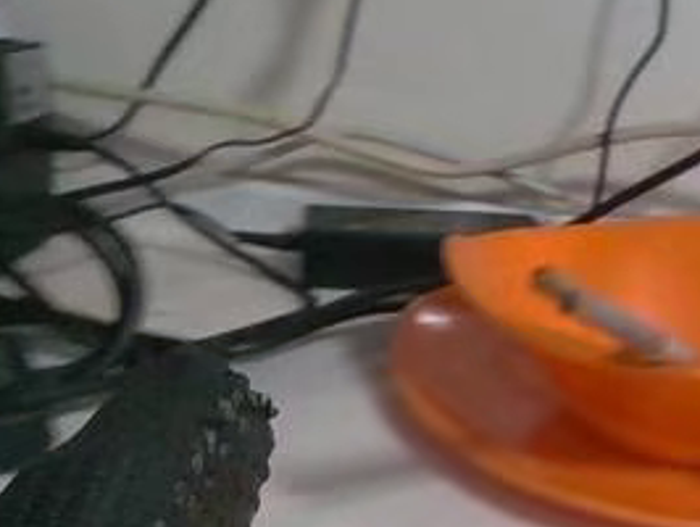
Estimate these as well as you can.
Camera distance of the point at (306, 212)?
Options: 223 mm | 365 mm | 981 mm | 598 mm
598 mm
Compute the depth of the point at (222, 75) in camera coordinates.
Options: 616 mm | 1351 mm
616 mm
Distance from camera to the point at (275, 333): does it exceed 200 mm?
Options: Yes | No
Yes
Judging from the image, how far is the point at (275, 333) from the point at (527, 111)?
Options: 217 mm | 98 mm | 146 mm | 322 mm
217 mm
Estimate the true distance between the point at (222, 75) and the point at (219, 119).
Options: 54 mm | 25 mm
25 mm
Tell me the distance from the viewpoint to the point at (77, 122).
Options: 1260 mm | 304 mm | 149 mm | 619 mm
619 mm
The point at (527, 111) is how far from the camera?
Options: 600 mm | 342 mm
600 mm
